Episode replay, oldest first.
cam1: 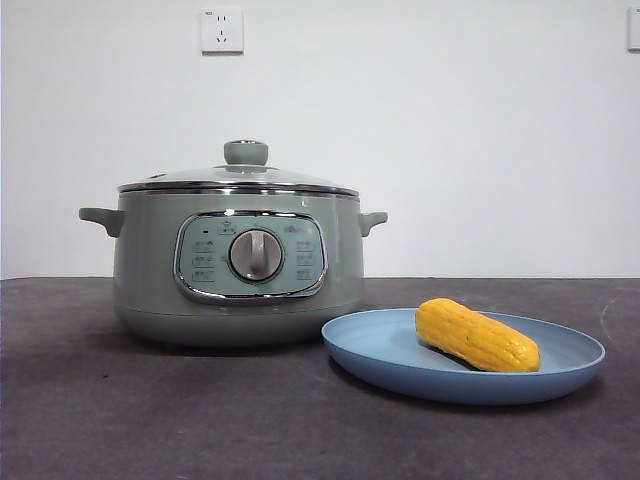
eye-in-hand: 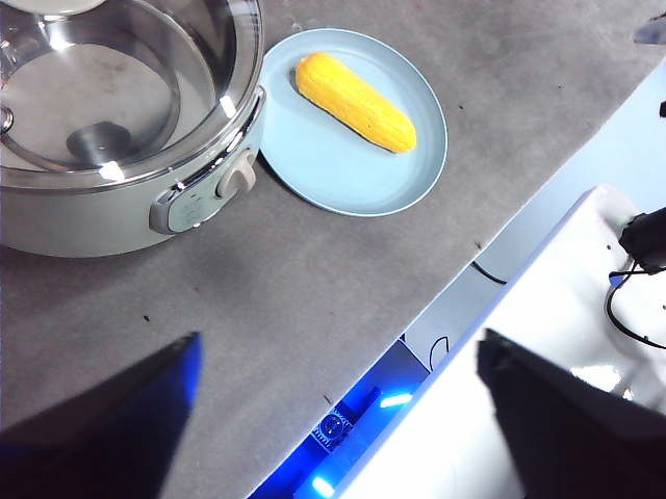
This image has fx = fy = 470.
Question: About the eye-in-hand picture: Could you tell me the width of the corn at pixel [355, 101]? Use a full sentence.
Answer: The true width of the corn at pixel [355, 101] is 4.6 cm.

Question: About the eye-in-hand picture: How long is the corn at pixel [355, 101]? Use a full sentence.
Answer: Measured end to end, the corn at pixel [355, 101] is approximately 13.7 cm.

